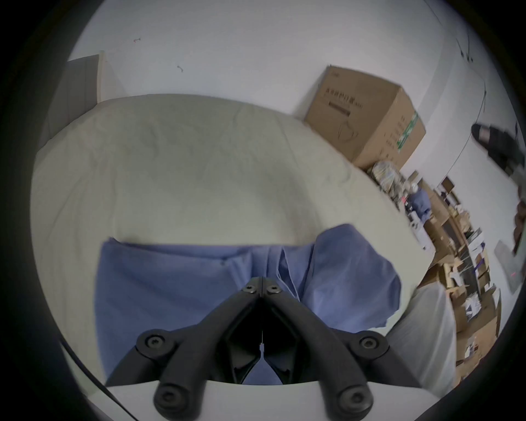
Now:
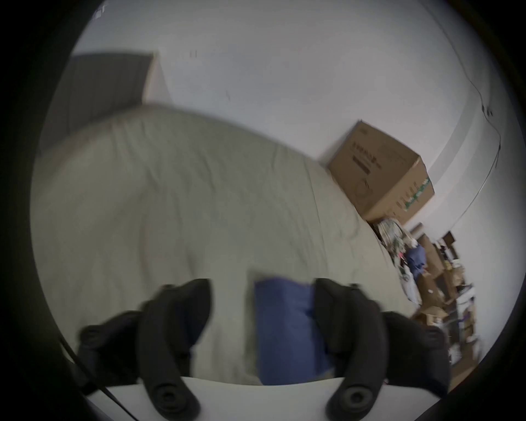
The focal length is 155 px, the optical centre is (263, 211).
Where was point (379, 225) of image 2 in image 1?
[373, 169]
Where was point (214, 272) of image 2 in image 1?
[145, 240]
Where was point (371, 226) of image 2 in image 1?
[364, 172]
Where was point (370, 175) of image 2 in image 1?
[351, 117]
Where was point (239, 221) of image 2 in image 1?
[184, 175]
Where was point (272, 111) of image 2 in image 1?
[231, 73]
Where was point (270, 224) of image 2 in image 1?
[228, 173]
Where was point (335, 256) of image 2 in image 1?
[325, 202]
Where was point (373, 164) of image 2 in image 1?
[352, 104]
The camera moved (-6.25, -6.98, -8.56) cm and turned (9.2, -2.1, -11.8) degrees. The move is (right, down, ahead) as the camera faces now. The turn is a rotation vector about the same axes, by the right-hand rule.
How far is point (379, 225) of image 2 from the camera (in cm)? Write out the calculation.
Same point in image 1: (373, 169)
Lens distortion: too large to triangulate
Estimated depth ≈ 73.2 cm
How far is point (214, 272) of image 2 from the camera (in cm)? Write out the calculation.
Same point in image 1: (145, 240)
Lens distortion: too large to triangulate
Estimated depth ≈ 23.4 cm
